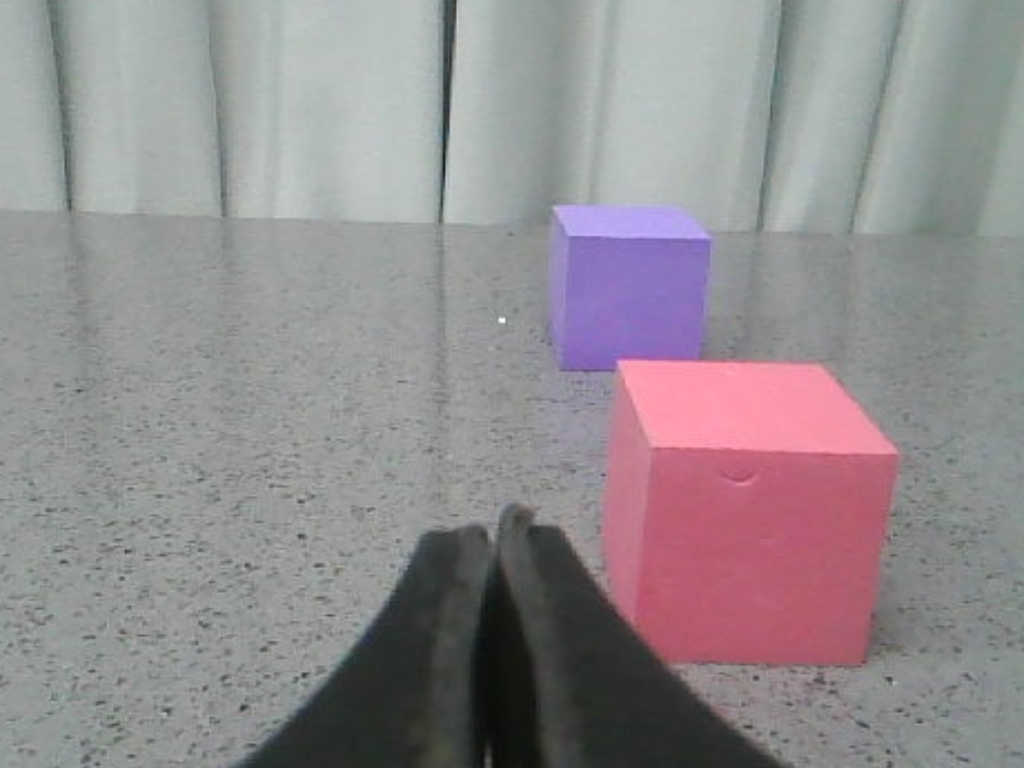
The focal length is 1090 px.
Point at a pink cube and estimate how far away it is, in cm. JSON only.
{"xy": [751, 475], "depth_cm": 25.8}
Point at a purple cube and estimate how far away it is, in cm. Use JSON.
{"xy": [628, 263], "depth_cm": 45.5}
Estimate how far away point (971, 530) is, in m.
0.35
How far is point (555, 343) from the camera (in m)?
0.49
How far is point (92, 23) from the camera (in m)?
0.68
